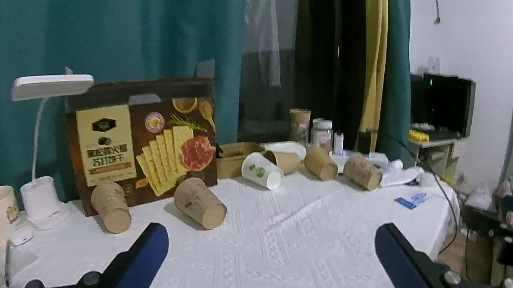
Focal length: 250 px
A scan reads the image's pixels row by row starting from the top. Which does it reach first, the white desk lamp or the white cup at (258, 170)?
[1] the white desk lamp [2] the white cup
1
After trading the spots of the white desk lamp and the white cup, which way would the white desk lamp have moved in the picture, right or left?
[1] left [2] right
2
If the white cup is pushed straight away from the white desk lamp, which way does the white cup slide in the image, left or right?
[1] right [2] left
1
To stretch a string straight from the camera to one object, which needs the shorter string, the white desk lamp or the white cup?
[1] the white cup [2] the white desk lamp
2
